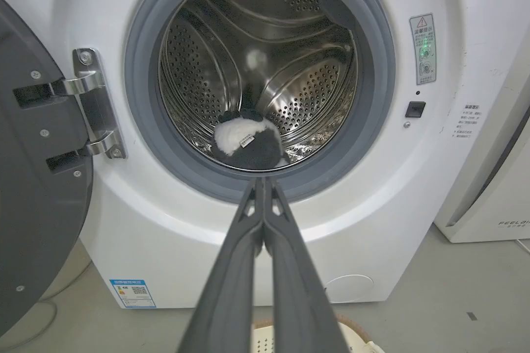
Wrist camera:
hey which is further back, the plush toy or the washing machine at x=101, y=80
The plush toy lies farther out.

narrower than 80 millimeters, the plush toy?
no

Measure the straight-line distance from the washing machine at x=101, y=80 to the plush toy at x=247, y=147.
Around 246 millimeters, point to point.

